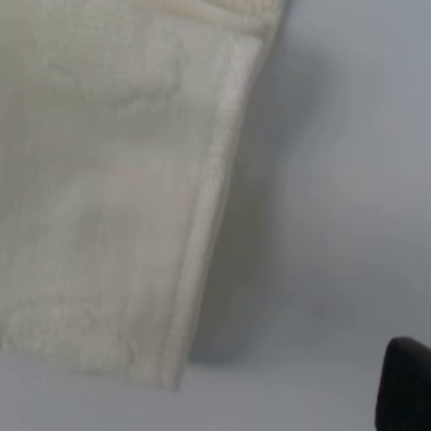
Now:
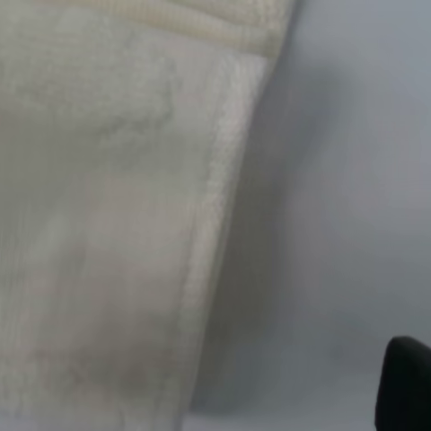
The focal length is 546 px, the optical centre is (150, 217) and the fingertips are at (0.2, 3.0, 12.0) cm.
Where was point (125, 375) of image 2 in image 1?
[135, 318]
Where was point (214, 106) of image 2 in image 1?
[216, 79]
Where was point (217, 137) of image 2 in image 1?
[219, 106]
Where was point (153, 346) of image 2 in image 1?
[159, 292]
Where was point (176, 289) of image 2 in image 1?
[180, 241]
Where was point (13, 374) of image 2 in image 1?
[38, 316]
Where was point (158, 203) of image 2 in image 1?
[166, 167]
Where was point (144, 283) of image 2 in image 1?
[152, 236]
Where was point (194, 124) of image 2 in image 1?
[199, 95]
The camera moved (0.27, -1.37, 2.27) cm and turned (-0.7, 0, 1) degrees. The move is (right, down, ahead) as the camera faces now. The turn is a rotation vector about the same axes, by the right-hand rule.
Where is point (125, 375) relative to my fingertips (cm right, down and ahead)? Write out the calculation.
In image 1: (135, 318)
Lens distortion: small
Without the rotation = (135, 318) rotated by (0.7, 0, -1) degrees = (137, 311)
Parallax in y = 311 - 375 = -64 px
Pixels from centre = 311 - 217 = 94 px
Depth = (focal length × move down - pixels from centre × move ahead) / parallax = (546 × (-1.37) - 94 × 2.27) / (-64) = (-748.02 - 213.38) / (-64) = -961.4 / (-64) = 15.0 cm
Right of the camera = (x - centre x) × depth / focal length = (125 - 150) × 15.0 / 546 = -0.7 cm
Down from the camera = (y - centre y) × depth / focal length = (375 - 217) × 15.0 / 546 = 4.3 cm
Offset = (right, down, depth) - fingertips = (-0.7, 4.3, 15.0) - (0.2, 3.0, 12.0) = (-0.9, 1.3, 3.0) cm
Would closing now pinch that exact spot? no
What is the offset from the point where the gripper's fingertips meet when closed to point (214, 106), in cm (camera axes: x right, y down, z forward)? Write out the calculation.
In image 1: (216, 79)
Lens distortion: small
Without the rotation = (216, 79) rotated by (0.7, 0, -1) degrees = (214, 71)
Parallax in y = 71 - 106 = -35 px
Pixels from centre = 71 - 217 = -146 px
Depth = (focal length × move down - pixels from centre × move ahead) / parallax = (546 × (-1.37) - (-146) × 2.27) / (-35) = (-748.02 - (-331.42)) / (-35) = -416.6 / (-35) = 11.9 cm
Right of the camera = (x - centre x) × depth / focal length = (214 - 150) × 11.9 / 546 = 1.4 cm
Down from the camera = (y - centre y) × depth / focal length = (106 - 217) × 11.9 / 546 = -2.4 cm
Offset = (right, down, depth) - fingertips = (1.4, -2.4, 11.9) - (0.2, 3.0, 12.0) = (1.2, -5.4, -0.1) cm
Would closing now pinch that exact spot? no
